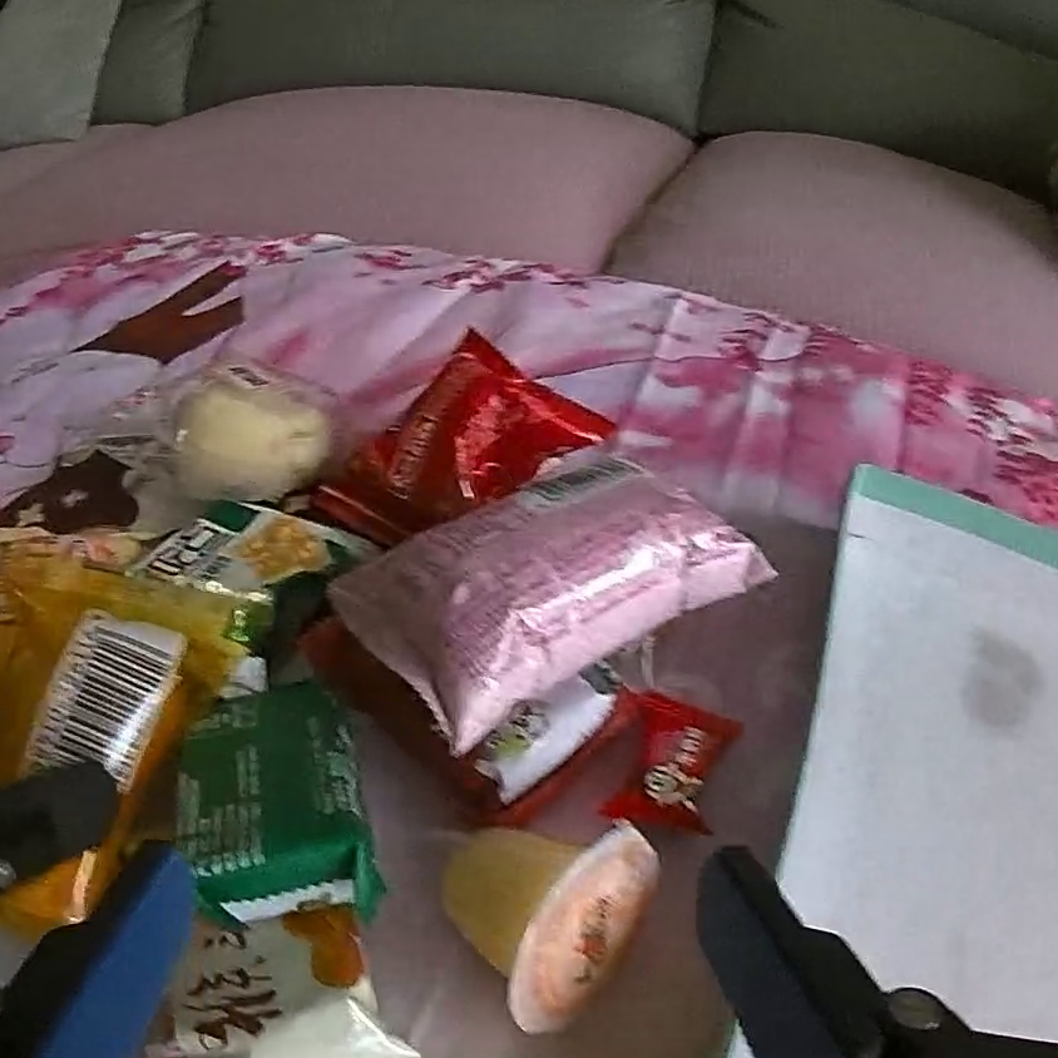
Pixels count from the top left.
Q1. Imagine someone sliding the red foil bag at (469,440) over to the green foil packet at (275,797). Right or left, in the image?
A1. left

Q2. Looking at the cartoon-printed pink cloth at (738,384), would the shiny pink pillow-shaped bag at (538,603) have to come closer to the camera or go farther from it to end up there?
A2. farther

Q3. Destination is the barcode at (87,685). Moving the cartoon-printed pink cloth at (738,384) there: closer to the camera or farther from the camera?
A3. closer

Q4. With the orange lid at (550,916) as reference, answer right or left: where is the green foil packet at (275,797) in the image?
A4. left

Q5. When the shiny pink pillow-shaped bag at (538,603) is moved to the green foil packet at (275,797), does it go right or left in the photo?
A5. left

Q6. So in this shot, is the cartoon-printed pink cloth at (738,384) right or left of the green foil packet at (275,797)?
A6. right

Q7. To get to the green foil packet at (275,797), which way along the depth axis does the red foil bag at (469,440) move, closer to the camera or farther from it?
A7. closer

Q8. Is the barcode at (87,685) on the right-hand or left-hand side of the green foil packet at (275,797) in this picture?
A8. left

